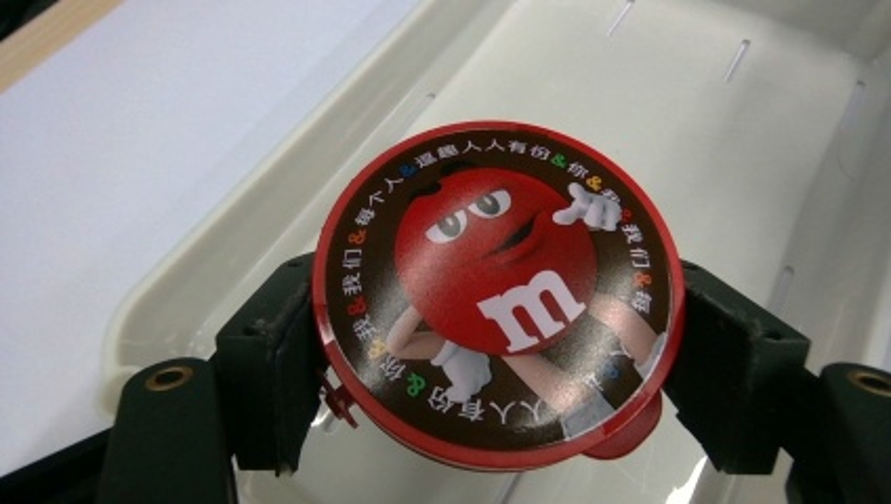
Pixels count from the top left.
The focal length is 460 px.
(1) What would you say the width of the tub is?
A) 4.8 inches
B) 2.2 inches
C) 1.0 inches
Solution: B) 2.2 inches
